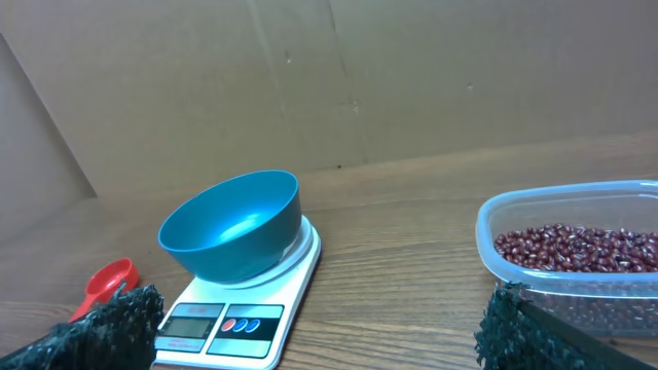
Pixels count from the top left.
Where's the white scale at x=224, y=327 relative to you, gripper frame, all three ways? Answer: Left: 10.3 cm / down: 19.9 cm / forward: 17.1 cm
Tell me the sideways offset of the blue bowl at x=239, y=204 relative to the end effector. Answer: Left: 12.4 cm
In gripper-forward terms, how far away is the blue bowl from the tips? Answer: 33.9 cm
